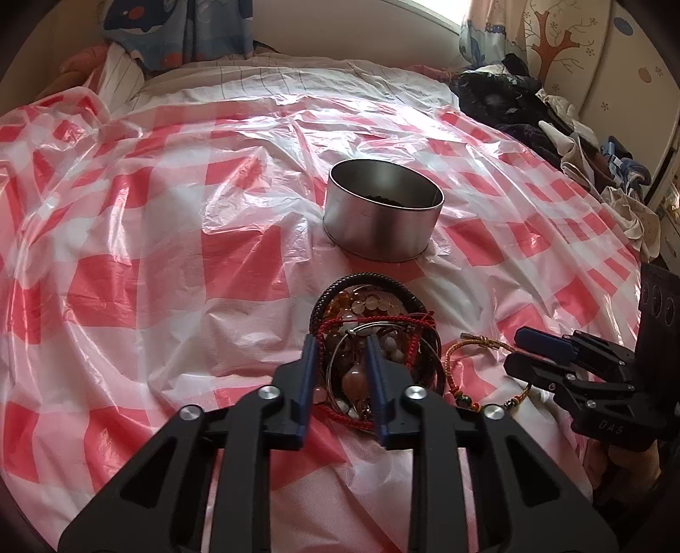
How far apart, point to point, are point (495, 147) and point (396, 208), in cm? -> ~50.1cm
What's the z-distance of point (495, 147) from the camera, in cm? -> I'd say 46.7cm.
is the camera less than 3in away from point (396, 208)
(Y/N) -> N.
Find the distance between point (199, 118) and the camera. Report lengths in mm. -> 332mm.
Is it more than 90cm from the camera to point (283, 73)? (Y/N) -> N.
